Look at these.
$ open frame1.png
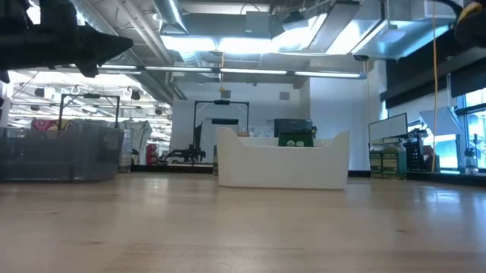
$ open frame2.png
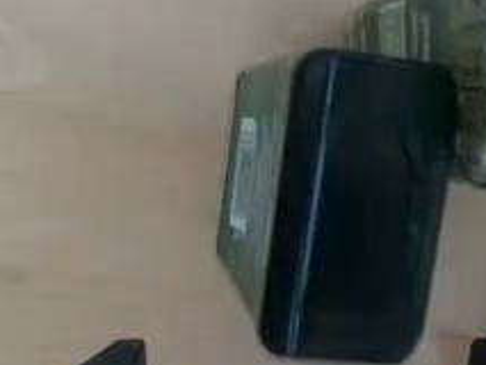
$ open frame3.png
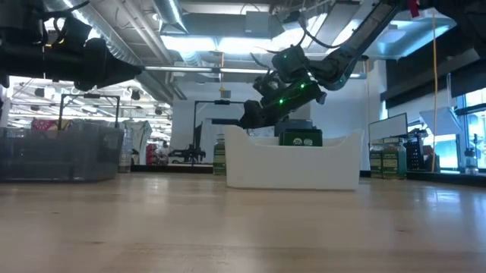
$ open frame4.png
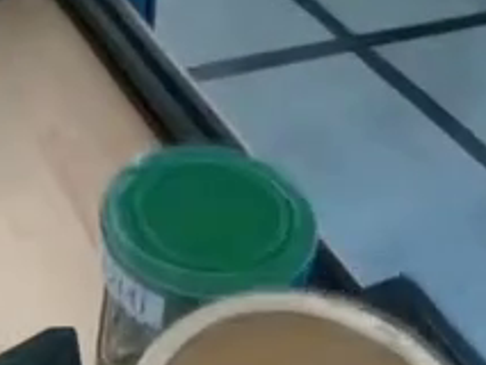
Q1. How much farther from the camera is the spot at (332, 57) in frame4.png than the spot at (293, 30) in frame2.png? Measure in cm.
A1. 184.8 cm

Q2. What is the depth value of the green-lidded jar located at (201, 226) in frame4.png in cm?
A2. 14.9 cm

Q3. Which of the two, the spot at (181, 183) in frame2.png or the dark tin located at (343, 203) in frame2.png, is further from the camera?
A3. the spot at (181, 183) in frame2.png

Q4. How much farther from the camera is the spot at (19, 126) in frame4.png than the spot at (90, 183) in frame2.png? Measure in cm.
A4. 13.0 cm

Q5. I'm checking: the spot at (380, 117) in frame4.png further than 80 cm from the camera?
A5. yes

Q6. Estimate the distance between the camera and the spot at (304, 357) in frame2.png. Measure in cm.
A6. 14.1 cm

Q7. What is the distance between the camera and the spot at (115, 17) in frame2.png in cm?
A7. 20.0 cm

